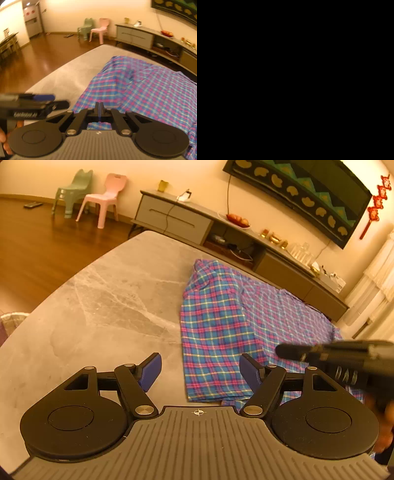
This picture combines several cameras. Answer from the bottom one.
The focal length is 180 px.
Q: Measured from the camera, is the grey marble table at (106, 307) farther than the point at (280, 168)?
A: No
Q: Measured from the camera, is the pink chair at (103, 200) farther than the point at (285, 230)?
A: No
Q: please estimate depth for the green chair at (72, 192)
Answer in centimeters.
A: About 119.6 centimeters
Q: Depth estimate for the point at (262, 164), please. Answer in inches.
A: About 43.8 inches
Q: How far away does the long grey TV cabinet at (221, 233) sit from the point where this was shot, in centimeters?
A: About 158.4 centimeters
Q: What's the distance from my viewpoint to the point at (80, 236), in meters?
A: About 1.217 meters
